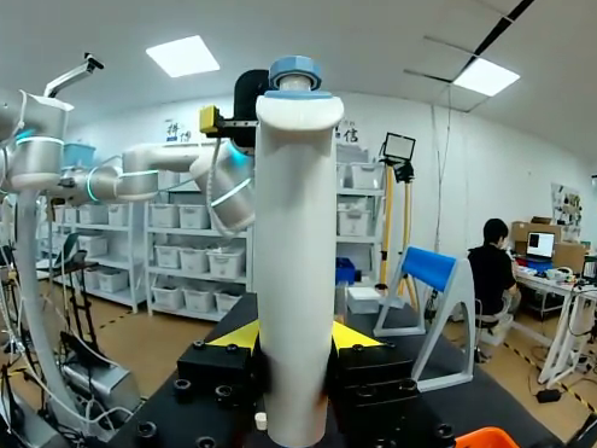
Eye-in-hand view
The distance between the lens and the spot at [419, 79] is 7.2 feet.
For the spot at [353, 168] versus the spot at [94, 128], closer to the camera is the spot at [353, 168].
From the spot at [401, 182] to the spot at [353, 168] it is 2.6 feet.
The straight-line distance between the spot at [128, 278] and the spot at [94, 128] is 8.1 feet.
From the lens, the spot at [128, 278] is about 8.9 feet away.
